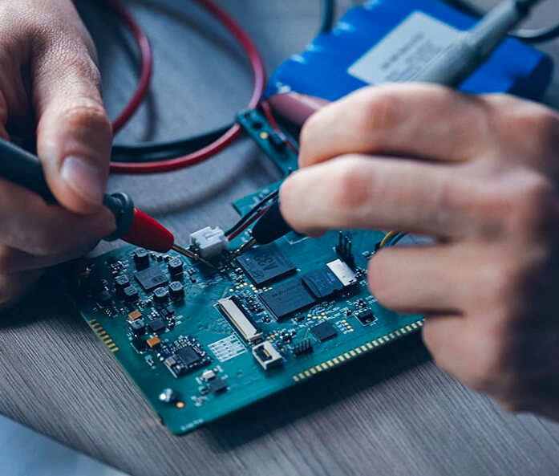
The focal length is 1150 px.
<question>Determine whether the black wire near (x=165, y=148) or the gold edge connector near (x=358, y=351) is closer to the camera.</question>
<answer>the gold edge connector</answer>
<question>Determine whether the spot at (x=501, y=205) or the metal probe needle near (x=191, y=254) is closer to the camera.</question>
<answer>the spot at (x=501, y=205)</answer>
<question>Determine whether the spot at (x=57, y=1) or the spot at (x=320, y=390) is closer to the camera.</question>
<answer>the spot at (x=320, y=390)</answer>
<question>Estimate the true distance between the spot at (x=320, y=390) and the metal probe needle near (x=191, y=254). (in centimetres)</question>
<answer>around 6.4 cm</answer>
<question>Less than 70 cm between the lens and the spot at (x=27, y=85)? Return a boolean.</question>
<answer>true</answer>
